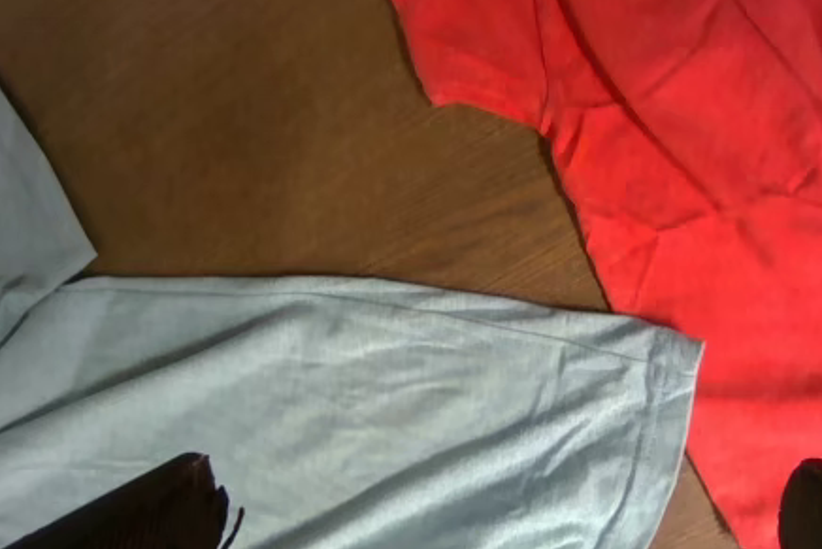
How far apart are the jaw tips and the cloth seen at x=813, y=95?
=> 26.6 centimeters
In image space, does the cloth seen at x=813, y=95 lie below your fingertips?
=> no
